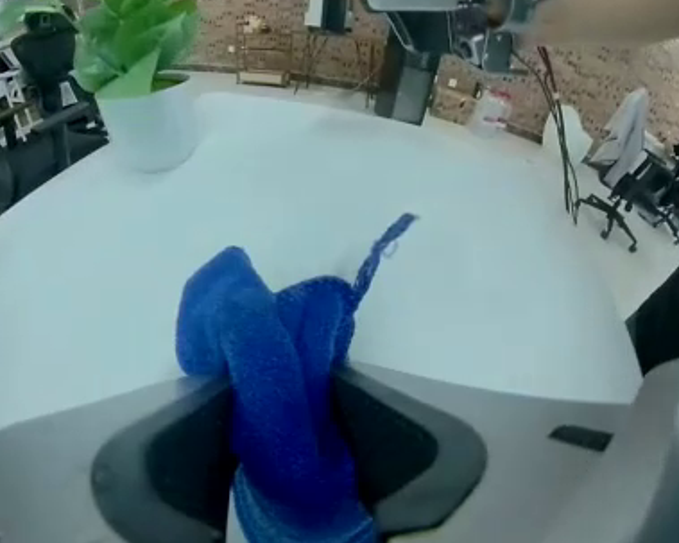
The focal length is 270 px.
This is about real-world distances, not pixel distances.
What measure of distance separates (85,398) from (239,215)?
0.530 ft

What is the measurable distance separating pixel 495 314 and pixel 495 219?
0.12 metres

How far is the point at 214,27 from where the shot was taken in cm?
267.7

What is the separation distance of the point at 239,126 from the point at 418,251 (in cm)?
28.4

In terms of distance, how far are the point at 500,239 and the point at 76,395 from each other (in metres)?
0.33

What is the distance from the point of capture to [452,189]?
0.28 m

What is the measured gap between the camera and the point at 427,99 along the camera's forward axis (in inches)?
88.75

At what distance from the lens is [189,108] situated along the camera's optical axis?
203mm

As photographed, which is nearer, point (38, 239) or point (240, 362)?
point (240, 362)

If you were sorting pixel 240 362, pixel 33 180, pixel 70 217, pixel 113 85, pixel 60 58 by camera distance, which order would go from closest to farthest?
pixel 240 362 → pixel 113 85 → pixel 70 217 → pixel 33 180 → pixel 60 58

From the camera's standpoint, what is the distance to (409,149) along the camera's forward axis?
0.34m

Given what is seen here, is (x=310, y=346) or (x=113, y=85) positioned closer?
(x=310, y=346)

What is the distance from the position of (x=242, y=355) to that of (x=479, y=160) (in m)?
0.40

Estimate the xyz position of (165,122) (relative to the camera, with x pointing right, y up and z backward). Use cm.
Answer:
(-15.2, 13.2, -18.4)

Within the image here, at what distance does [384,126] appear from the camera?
0.38m

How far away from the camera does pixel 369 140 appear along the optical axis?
336 millimetres

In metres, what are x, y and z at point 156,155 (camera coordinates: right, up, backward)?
(-0.172, 0.109, -0.202)

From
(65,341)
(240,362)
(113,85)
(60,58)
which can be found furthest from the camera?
(60,58)

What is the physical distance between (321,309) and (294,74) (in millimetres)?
4046

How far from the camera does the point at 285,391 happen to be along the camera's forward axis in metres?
0.08

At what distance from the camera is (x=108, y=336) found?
0.386ft

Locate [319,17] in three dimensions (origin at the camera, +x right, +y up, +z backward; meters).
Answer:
(-0.058, 2.322, -1.848)
